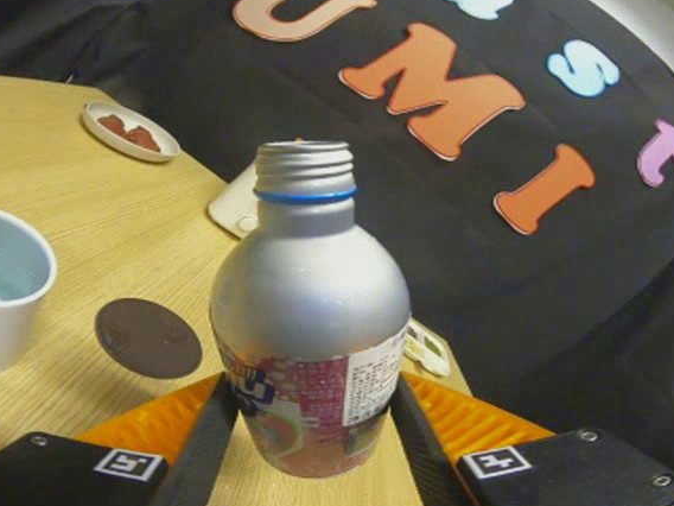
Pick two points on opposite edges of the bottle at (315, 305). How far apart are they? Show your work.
Actual size ≈ 6.4 cm
Edges: (215, 337), (404, 278)
Size in pixels = √((404 − 215)² + (337 − 278)²) = 198 px
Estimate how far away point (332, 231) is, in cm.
11.0
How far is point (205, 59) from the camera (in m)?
0.895
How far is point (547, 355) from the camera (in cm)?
82.9
